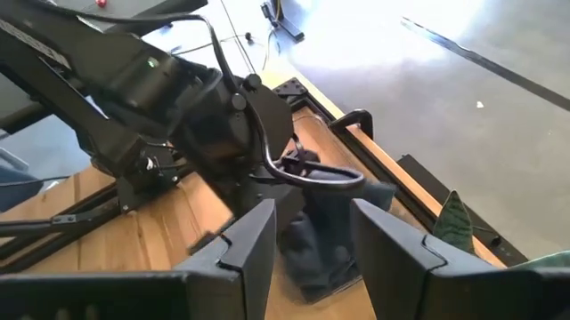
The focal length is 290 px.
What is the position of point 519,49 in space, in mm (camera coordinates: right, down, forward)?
(1354, -660, 1683)

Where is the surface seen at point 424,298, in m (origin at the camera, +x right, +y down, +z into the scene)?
(0.028, 0.028, 0.059)

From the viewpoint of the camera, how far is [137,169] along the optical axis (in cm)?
52.9

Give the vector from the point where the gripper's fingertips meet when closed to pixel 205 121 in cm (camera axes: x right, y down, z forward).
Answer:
(-7.8, -5.1, 12.4)

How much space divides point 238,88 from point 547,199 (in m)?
1.45

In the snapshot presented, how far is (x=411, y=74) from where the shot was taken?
1788mm

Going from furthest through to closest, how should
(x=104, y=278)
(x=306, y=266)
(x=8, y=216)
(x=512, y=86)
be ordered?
(x=512, y=86) > (x=8, y=216) > (x=306, y=266) > (x=104, y=278)

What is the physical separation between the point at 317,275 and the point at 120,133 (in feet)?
1.26

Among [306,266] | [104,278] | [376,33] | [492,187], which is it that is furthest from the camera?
[376,33]

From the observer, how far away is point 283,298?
41.7 centimetres

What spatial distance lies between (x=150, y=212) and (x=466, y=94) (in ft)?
5.53

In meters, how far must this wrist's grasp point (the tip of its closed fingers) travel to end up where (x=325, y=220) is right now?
0.25

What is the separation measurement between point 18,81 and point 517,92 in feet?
6.38

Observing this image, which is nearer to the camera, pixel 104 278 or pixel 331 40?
pixel 104 278

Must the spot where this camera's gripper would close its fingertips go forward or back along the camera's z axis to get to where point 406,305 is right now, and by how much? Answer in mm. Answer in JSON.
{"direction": "back", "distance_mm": 43}

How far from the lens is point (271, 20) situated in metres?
2.54

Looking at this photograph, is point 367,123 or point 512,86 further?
point 512,86

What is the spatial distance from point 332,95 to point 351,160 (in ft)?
4.57

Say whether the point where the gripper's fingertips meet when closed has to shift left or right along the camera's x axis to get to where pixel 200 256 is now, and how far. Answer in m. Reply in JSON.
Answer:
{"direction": "left", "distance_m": 0.030}

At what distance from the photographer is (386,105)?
1.69 meters

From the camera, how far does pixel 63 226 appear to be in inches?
20.63

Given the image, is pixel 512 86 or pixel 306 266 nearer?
pixel 306 266

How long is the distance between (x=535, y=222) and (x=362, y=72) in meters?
1.24

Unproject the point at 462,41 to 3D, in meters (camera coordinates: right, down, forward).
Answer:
(1.111, -0.771, 1.837)

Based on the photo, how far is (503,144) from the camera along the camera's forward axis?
53.45 inches

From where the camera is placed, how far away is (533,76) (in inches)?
61.07

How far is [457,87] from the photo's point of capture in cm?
163.5
